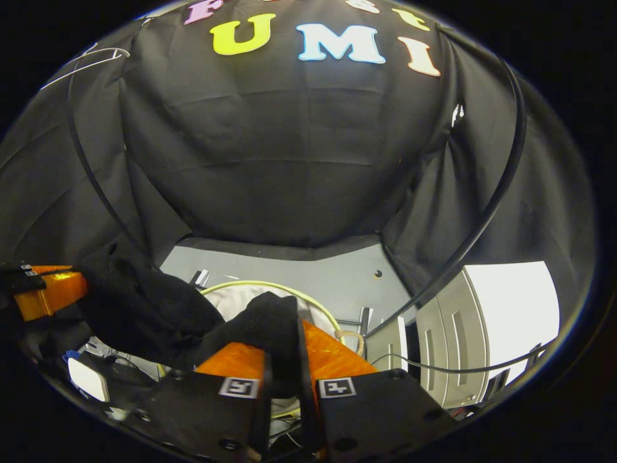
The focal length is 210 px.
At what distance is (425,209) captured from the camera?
90.6cm

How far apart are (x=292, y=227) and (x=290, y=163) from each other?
401 millimetres

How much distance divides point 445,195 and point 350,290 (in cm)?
70.5

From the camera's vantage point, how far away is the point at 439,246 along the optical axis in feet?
2.805

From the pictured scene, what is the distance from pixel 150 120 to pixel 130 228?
65.3 cm

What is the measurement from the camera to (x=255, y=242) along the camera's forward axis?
1.147m

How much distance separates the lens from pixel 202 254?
3.660 feet

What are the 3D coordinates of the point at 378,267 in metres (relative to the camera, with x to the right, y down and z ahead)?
(0.395, 0.225, 1.079)

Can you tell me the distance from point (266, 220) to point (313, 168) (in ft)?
1.277

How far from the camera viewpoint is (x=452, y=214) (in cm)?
77.2

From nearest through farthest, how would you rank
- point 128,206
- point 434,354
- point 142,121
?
point 434,354 < point 142,121 < point 128,206

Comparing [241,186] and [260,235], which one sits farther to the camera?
[260,235]

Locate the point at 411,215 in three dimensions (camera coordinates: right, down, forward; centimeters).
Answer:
(54.9, -9.9, 98.7)

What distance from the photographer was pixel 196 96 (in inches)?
22.03

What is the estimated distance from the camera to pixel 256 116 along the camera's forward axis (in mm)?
674

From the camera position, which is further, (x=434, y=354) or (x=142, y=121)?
(x=142, y=121)

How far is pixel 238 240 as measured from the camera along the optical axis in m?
1.136

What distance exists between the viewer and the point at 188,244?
3.750ft

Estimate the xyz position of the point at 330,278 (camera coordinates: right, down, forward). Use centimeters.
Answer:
(11.8, 27.2, 103.3)

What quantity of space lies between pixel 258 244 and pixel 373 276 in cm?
68.5

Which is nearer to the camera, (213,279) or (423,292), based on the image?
(423,292)

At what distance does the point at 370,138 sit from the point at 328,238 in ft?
2.118

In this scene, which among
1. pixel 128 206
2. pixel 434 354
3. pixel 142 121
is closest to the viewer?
pixel 434 354
